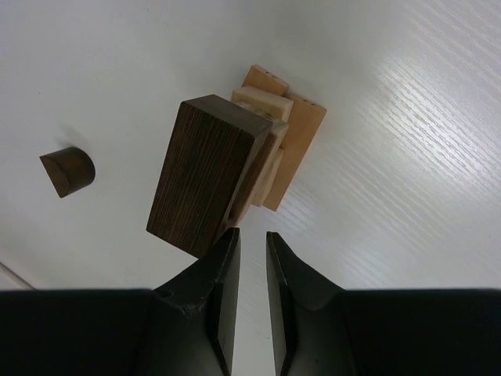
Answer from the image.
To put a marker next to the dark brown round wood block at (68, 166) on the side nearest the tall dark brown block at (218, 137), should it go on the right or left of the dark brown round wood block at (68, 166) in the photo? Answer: Right
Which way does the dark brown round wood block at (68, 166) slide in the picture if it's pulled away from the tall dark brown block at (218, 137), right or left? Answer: Left
